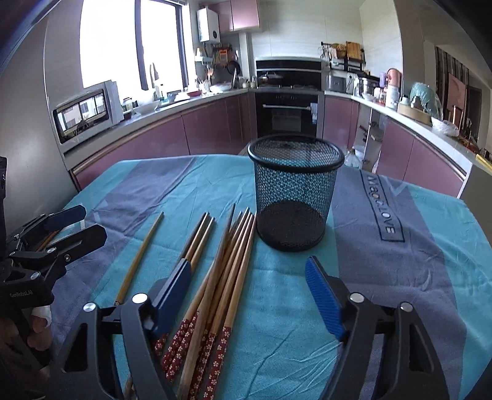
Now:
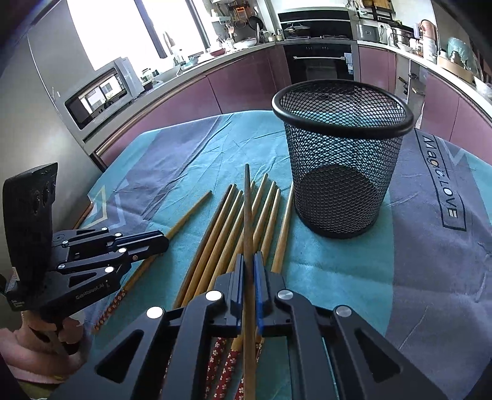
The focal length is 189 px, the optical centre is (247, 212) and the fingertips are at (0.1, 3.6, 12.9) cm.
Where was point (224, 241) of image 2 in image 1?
[200, 254]
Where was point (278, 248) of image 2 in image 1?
[244, 259]
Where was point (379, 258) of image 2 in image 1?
[326, 263]
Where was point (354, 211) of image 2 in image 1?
[303, 230]
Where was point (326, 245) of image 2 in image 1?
[283, 255]
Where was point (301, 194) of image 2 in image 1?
[263, 219]
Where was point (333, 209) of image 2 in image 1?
[286, 229]
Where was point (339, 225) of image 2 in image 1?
[291, 241]
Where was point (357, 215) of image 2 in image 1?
[305, 233]
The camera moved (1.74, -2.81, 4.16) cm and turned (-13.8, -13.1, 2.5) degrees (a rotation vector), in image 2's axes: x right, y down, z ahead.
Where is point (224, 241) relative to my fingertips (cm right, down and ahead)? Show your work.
In image 1: (200, 254)
Lens distortion: small
Without the rotation = (200, 254) rotated by (13.8, 13.1, -2.5) degrees = (246, 208)
Disparity in y = 208 - 241 = -33 px
Pixels from centre = 208 - 212 = -4 px
Depth = (focal length * move down - pixels from centre * move ahead) / disparity = (189 * (-2.81) - (-4) * 4.16) / (-33) = (-531.09 - (-16.64)) / (-33) = -514.45 / (-33) = 15.6 cm
Right of the camera = (x - centre x) * depth / focal length = (224 - 247) * 15.6 / 189 = -1.9 cm
Down from the camera = (y - centre y) * depth / focal length = (241 - 212) * 15.6 / 189 = 2.4 cm
Offset = (right, down, depth) - fingertips = (-1.9, 2.4, 15.6) - (0.1, 3.6, 12.9) = (-2.0, -1.2, 2.7) cm
If I closed now, would that point be between the fingertips? no
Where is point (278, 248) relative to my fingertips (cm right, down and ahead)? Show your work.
In image 1: (244, 259)
Lens distortion: small
Without the rotation = (244, 259) rotated by (13.8, 13.1, -2.5) degrees = (289, 212)
Disparity in y = 212 - 248 = -36 px
Pixels from centre = 212 - 212 = 0 px
Depth = (focal length * move down - pixels from centre * move ahead) / disparity = (189 * (-2.81) - 0 * 4.16) / (-36) = (-531.09 - 0) / (-36) = -531.09 / (-36) = 14.8 cm
Right of the camera = (x - centre x) * depth / focal length = (278 - 247) * 14.8 / 189 = 2.4 cm
Down from the camera = (y - centre y) * depth / focal length = (248 - 212) * 14.8 / 189 = 2.8 cm
Offset = (right, down, depth) - fingertips = (2.4, 2.8, 14.8) - (0.1, 3.6, 12.9) = (2.3, -0.8, 1.9) cm
If I closed now, would that point be between the fingertips? no
